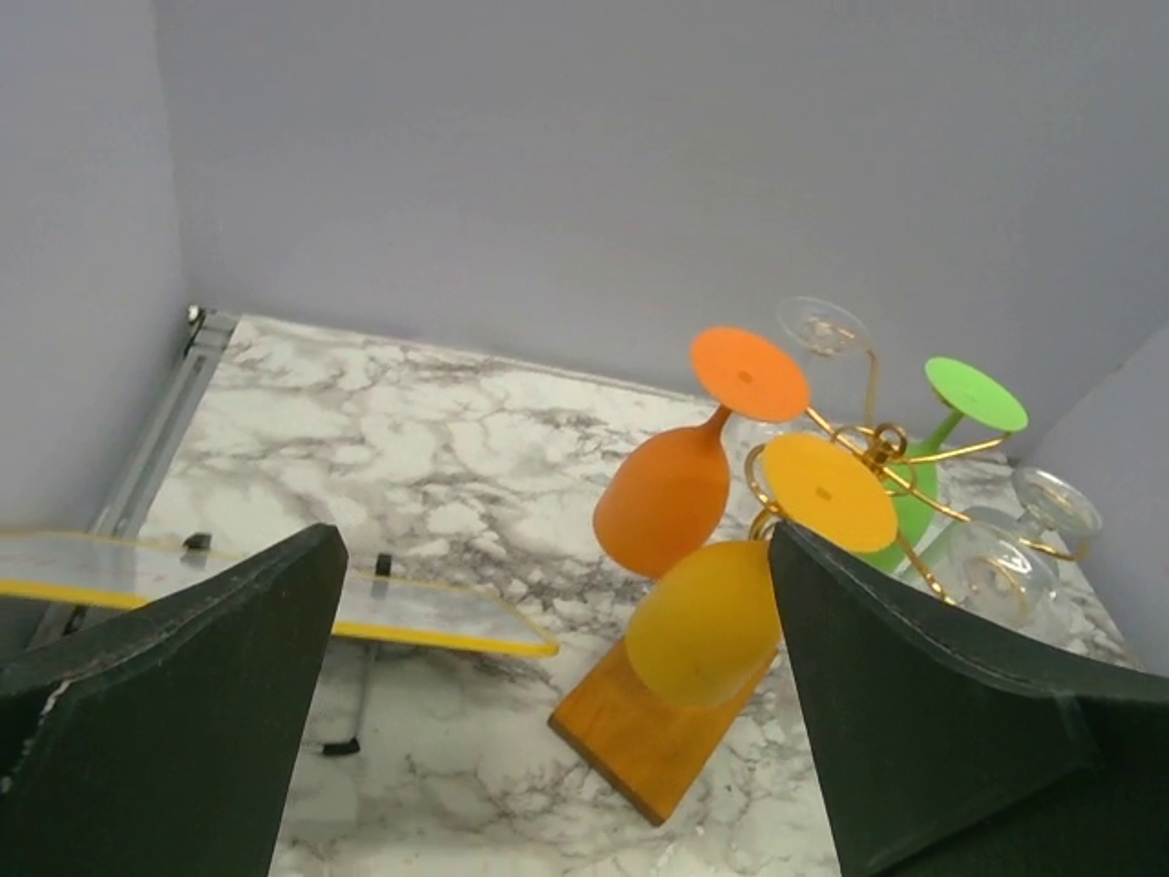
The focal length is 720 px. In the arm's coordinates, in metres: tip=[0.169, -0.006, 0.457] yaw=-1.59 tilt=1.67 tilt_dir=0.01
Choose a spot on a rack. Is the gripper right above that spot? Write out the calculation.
Rack: at (881, 444)
Where the gripper would land: below the image
Gap right in the image ≈ 0.224 m
Gap up in the image ≈ 0.211 m
Image right, in the arm's axes = (cos(yaw), sin(yaw)) = (cos(-1.59), sin(-1.59)) = (-0.019, -1.000)
Image up, in the arm's axes = (-sin(yaw), cos(yaw)) = (1.000, -0.019)
Move = gap right × image right + gap up × image up = 0.224 × (-0.019, -1.000) + 0.211 × (1.000, -0.019) = (0.207, -0.228) m
Goal = tip + move = (0.169, -0.006) + (0.207, -0.228) = (0.376, -0.234) m
Distance to move = √(0.207² + (-0.228)²) = 0.308 m
Lined up (within 0.02 m)? 0.308 ≥ 0.02, so no
